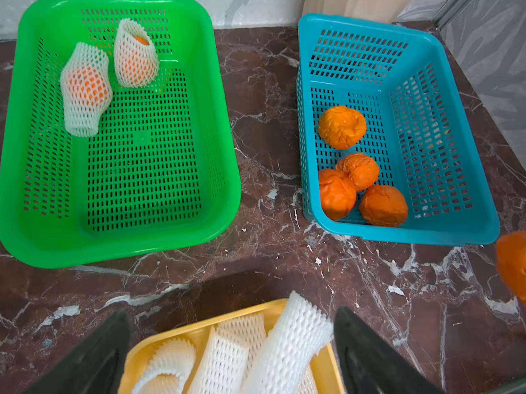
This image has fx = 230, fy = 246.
Hooking the bright orange located at 343,122 and towing it leftward across the picture would take it which way, away from the centre or toward the centre? toward the centre
On which side of the bright orange located at 343,122, right or left as the camera sees it, should a brace go so it doesn't tip when the gripper pulls it sideways? left
Should a rope on the green basket located at 137,189 be pulled leftwards to centre it in the frame? no
To tow the green basket located at 137,189 toward the nearer side edge of the picture, do you pull it left? yes
